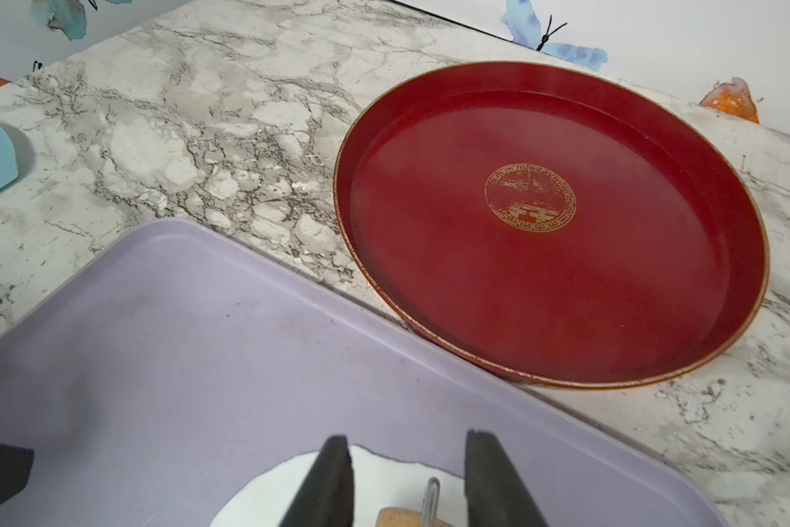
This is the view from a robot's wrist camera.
To get to the round red tray seen at (553, 226) in this view, which way must the dough slide, left or right?
right
Is the round red tray seen at (553, 226) positioned nearer to the camera than the dough, or farther away from it? Answer with closer or farther.
farther
Is the dough down or up from the round red tray seen at (553, 226), going by the image?
down
Would the round red tray seen at (553, 226) turn out narrow enough for fingers spreading to 60 centimeters? Reply YES or NO.
YES
